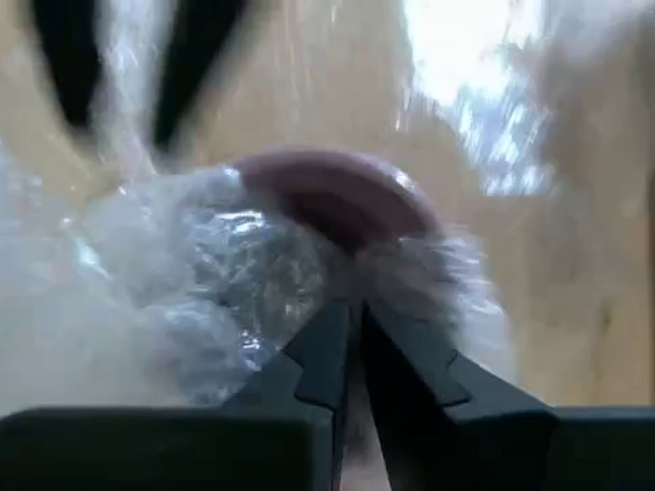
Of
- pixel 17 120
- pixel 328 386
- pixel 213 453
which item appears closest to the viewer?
pixel 213 453

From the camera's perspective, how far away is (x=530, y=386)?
219 mm

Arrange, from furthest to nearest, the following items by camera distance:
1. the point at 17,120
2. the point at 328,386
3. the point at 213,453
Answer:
the point at 17,120
the point at 328,386
the point at 213,453

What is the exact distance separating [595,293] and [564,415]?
0.234 metres

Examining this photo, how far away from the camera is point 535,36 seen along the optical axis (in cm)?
25.7

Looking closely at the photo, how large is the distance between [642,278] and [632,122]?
9.2 cm

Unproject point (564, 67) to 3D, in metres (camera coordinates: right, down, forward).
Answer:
(0.137, -0.103, 0.256)

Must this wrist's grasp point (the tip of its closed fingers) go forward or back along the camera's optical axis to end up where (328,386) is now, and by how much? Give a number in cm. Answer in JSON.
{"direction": "back", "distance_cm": 4.6}

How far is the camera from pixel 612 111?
256 mm

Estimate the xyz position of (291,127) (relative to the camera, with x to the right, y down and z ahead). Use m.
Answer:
(-0.018, -0.059, 0.221)

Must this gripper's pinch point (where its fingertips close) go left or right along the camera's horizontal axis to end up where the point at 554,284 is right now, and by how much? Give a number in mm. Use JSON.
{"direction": "right", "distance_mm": 109}

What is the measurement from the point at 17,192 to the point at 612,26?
33.6 cm

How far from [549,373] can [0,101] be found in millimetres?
292

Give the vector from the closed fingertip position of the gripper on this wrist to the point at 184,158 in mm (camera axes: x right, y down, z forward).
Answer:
(-78, -60, 100)

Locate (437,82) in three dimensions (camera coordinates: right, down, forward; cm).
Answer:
(6.0, -8.9, 24.1)

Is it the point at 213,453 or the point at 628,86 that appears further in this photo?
the point at 628,86

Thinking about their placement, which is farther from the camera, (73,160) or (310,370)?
(73,160)

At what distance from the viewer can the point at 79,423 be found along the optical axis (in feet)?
0.114

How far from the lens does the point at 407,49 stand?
24.2cm

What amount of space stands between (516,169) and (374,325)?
0.607 feet

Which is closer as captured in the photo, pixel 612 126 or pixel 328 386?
pixel 328 386

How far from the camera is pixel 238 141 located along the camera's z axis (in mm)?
216

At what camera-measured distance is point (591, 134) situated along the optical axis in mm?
251

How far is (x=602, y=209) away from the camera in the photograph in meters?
0.244

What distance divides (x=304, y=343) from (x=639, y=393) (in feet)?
0.760

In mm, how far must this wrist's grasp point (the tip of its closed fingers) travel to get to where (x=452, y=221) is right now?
134

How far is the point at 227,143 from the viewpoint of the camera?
0.214 m
